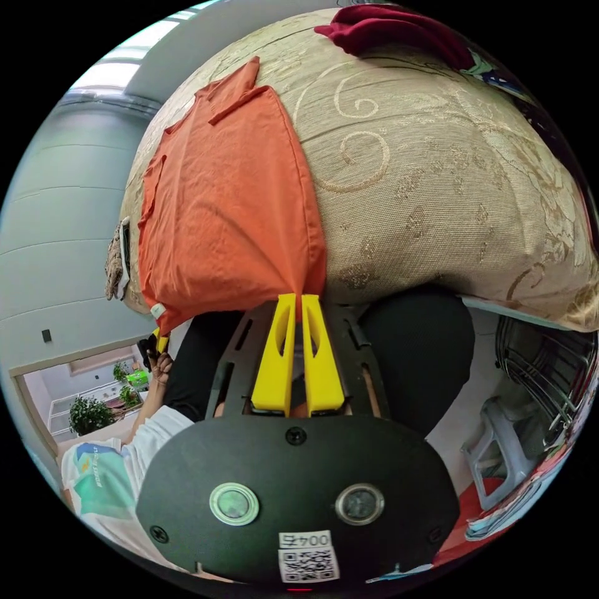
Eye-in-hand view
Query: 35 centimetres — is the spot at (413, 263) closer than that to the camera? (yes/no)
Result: yes
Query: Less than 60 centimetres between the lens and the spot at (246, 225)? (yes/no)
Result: yes
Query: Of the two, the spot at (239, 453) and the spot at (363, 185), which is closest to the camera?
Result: the spot at (239, 453)
